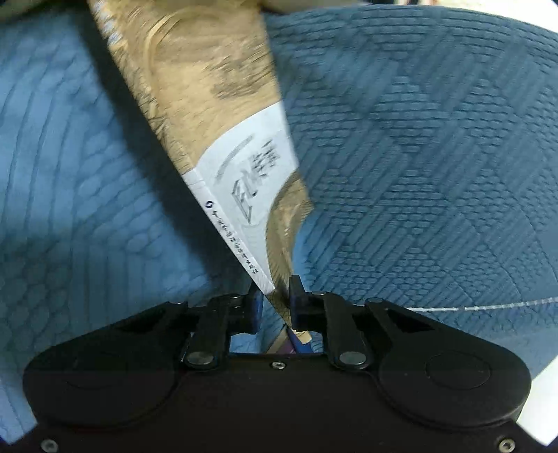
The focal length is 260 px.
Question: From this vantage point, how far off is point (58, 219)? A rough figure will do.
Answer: About 10 centimetres.

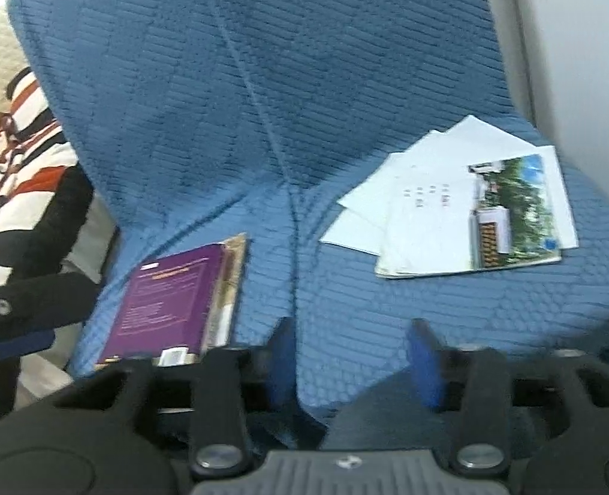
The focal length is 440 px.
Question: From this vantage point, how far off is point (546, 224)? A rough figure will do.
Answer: About 42 centimetres.

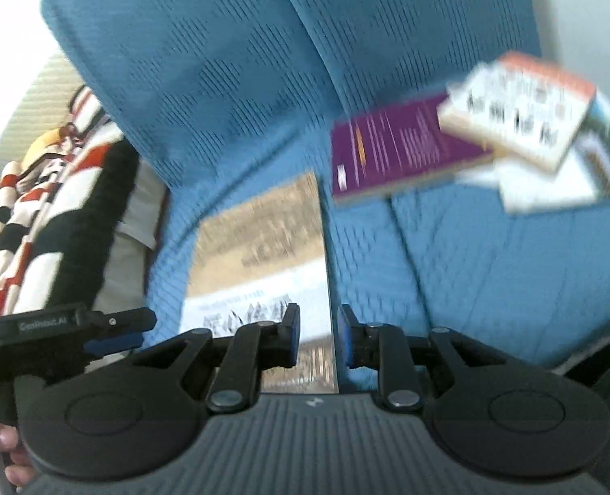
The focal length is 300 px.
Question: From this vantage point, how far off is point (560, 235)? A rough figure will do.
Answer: About 19 centimetres.

